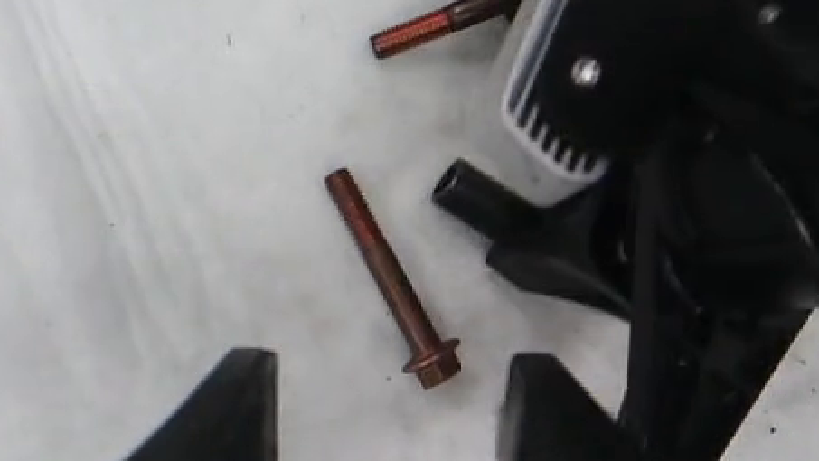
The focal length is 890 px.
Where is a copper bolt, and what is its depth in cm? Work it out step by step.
Pixel: (433, 362)
Edges: (366, 201), (441, 381)
Span in pixels = √((441 − 366)² + (381 − 201)²) = 195 px
Physical span ≈ 6.2 cm
Distance = focal length × physical span / span in pixels = 890 × 6.2 / 195 = 28.3 cm
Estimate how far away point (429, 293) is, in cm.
29.3
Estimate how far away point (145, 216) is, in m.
0.27
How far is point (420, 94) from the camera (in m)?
0.30
